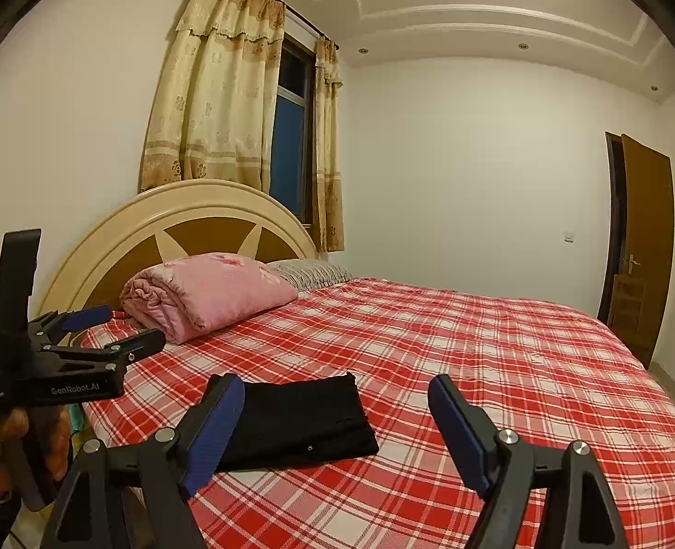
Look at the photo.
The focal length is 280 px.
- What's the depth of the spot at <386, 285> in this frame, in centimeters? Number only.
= 155.9
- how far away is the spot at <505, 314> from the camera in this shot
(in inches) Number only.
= 43.4
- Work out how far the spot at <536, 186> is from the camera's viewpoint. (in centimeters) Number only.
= 184.9
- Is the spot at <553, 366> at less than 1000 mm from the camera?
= Yes.
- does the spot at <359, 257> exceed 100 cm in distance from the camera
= Yes.
